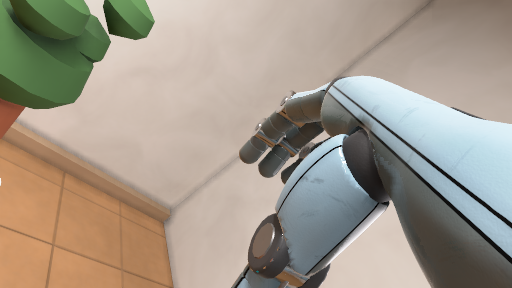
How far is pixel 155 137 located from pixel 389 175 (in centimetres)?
213.8

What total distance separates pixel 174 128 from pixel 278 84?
0.723 metres

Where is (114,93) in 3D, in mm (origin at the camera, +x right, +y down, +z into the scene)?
(-785, -280, 1870)

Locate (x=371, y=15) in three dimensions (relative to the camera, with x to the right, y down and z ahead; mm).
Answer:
(726, -807, 2119)

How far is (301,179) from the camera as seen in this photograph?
112 mm

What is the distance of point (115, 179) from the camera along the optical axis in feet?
7.173

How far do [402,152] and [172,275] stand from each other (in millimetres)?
2310

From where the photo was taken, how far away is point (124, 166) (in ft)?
7.118

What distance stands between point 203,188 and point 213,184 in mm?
93

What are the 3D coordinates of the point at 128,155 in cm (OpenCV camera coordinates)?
(-80.6, 7.3, 213.2)

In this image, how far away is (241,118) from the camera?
2.252 metres

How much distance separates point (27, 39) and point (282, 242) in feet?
1.552

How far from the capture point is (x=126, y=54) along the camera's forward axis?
1.769 meters

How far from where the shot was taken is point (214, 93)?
2075mm

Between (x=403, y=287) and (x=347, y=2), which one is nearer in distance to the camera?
(x=403, y=287)

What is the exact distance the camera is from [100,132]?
77.87 inches

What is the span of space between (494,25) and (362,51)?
2.369ft

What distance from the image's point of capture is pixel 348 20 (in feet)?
6.842

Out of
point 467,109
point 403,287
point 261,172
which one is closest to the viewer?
point 261,172

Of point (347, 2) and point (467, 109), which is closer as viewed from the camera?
point (467, 109)

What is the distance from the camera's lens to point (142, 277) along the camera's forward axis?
1.926 m

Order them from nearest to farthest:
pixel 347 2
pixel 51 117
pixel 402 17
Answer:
pixel 51 117 → pixel 347 2 → pixel 402 17

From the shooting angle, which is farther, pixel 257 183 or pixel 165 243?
pixel 165 243
